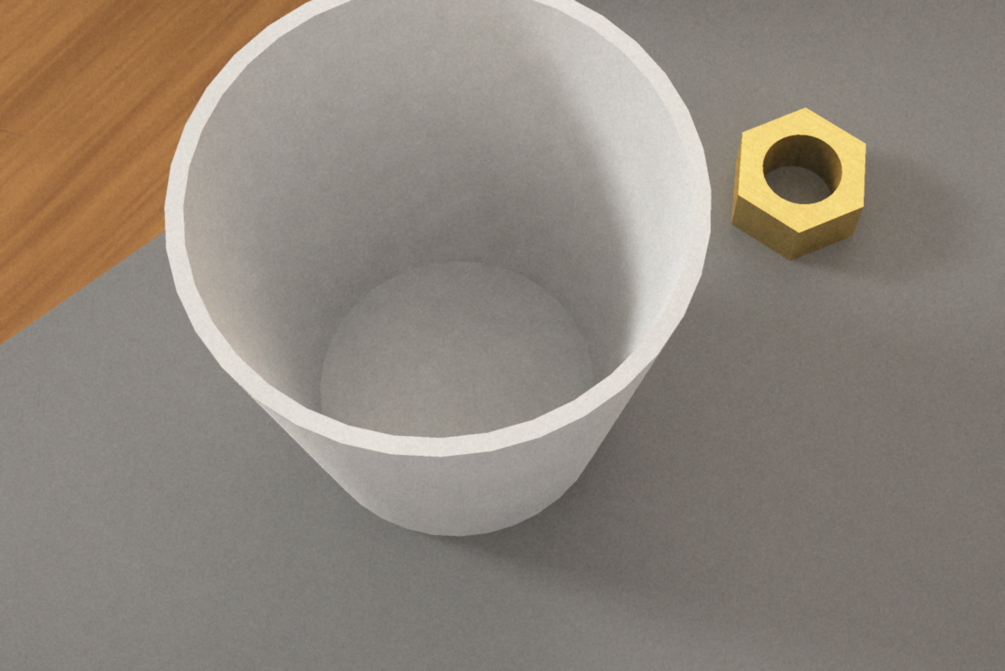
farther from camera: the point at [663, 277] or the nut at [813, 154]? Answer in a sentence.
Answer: I'd go with the nut at [813, 154].
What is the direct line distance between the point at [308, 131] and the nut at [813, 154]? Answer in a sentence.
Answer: I get 11.6 cm.
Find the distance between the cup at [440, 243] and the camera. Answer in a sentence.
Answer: Its depth is about 36.0 cm.
